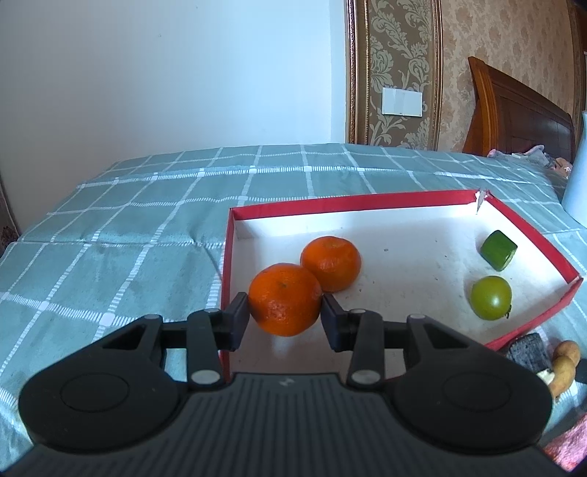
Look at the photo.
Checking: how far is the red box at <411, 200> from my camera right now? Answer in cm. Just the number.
28.3
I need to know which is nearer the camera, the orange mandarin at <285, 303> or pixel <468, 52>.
orange mandarin at <285, 303>
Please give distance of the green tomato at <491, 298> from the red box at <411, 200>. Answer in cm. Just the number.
15.5
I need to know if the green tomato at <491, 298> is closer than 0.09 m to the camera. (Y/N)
N
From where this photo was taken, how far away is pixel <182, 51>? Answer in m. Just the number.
0.621
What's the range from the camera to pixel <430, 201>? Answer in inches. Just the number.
11.2
